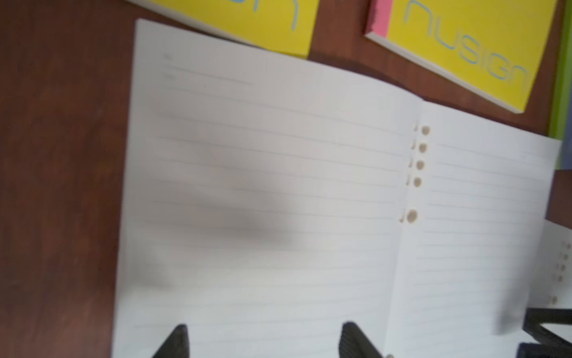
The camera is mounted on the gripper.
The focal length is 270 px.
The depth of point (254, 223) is 126 mm.
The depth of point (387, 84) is 146 mm.
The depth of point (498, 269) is 217 mm.
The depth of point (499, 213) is 209 mm.
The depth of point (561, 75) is 225 mm.
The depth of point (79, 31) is 90 mm.
